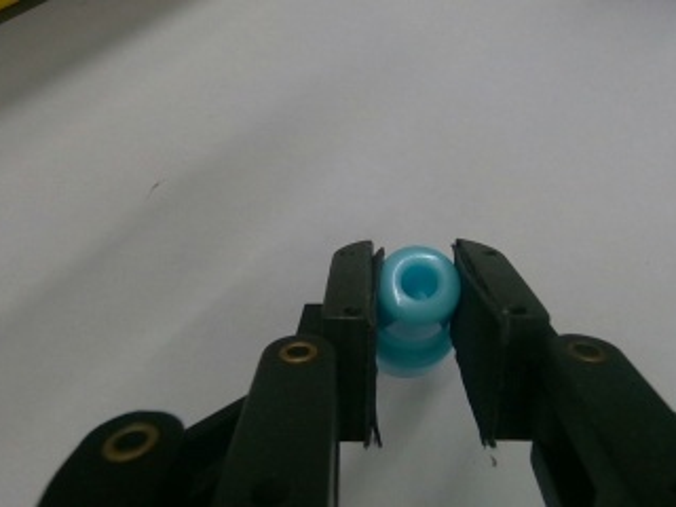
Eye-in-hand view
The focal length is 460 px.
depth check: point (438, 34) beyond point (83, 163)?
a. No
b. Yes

b.

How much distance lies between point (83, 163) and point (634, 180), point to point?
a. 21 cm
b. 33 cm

a.

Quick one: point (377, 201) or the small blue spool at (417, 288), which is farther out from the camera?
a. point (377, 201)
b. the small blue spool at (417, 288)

a.

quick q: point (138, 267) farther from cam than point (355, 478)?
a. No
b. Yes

b.

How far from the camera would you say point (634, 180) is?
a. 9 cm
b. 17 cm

b.

